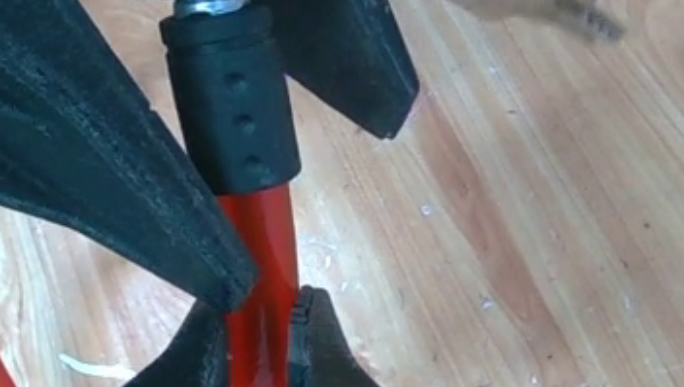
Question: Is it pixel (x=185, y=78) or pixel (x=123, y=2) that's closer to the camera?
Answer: pixel (x=185, y=78)

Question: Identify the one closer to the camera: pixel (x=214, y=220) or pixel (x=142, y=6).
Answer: pixel (x=214, y=220)

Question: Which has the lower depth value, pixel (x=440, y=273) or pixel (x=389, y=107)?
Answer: pixel (x=389, y=107)

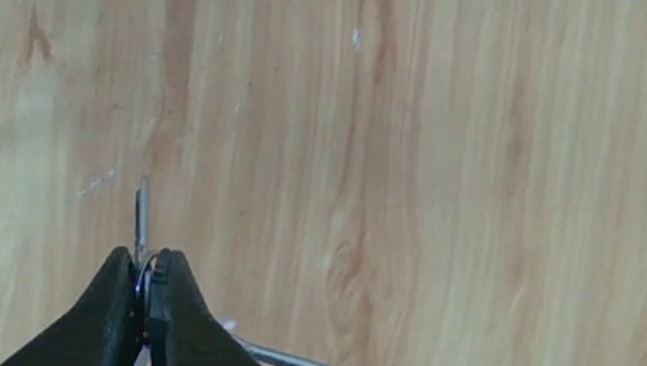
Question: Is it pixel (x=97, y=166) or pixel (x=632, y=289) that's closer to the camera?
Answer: pixel (x=97, y=166)

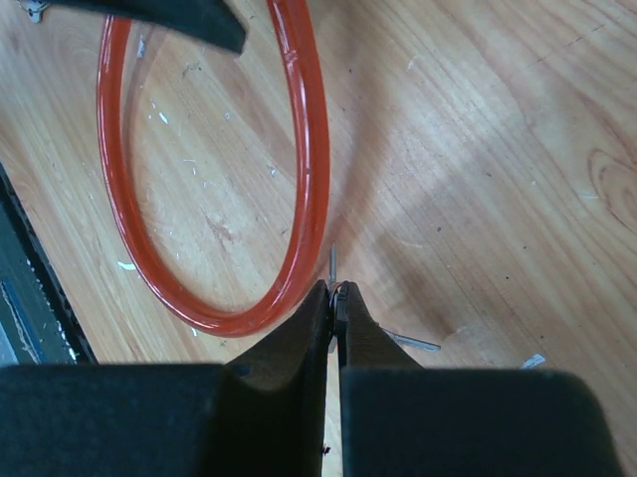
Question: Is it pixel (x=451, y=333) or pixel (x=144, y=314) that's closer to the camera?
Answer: pixel (x=451, y=333)

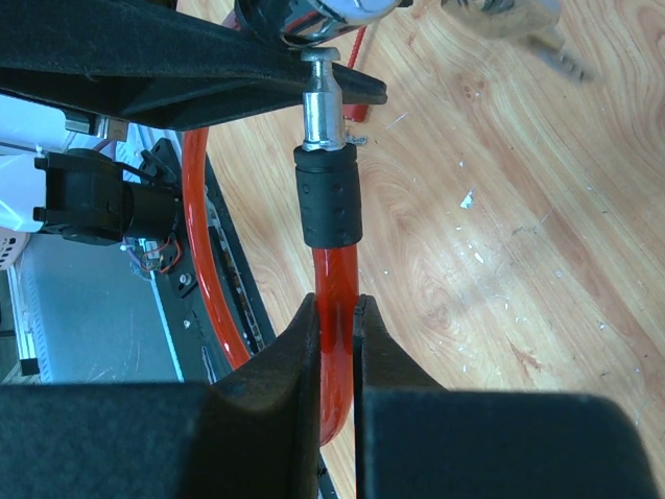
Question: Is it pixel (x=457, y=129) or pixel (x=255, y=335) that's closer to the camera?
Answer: pixel (x=457, y=129)

